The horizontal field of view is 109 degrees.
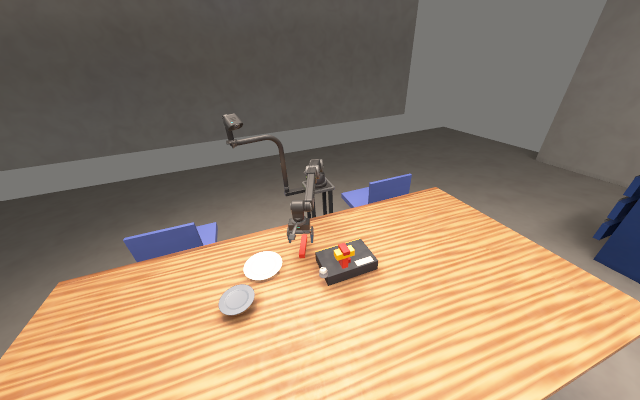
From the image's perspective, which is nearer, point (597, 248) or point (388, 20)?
point (597, 248)

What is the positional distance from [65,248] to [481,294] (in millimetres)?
3923

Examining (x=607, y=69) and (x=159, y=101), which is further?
(x=159, y=101)

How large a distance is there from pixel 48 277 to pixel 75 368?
239.5cm

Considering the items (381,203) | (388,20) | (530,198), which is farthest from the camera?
(388,20)

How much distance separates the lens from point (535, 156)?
4.137 meters

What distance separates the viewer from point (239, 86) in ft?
18.929

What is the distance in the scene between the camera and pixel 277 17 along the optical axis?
538.3cm

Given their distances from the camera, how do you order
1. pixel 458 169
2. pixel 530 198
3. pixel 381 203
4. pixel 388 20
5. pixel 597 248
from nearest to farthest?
1. pixel 381 203
2. pixel 597 248
3. pixel 530 198
4. pixel 458 169
5. pixel 388 20

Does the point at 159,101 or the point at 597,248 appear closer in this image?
the point at 597,248

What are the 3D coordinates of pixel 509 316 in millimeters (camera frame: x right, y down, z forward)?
(675, 415, 824)

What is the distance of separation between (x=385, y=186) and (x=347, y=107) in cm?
589.3

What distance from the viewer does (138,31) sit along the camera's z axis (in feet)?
15.474

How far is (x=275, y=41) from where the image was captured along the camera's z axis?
219.96 inches

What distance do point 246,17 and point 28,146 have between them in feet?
17.955

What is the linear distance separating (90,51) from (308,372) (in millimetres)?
6940

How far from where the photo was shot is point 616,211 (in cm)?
190.0

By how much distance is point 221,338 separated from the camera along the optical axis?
0.812m

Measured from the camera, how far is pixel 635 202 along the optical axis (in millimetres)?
1903

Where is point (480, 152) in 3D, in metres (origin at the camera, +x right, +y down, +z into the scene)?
(3.082, -0.912, 4.441)

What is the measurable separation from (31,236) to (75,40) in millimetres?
4066

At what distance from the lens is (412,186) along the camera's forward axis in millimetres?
3433

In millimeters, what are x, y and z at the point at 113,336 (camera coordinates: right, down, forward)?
(-749, 495, 839)
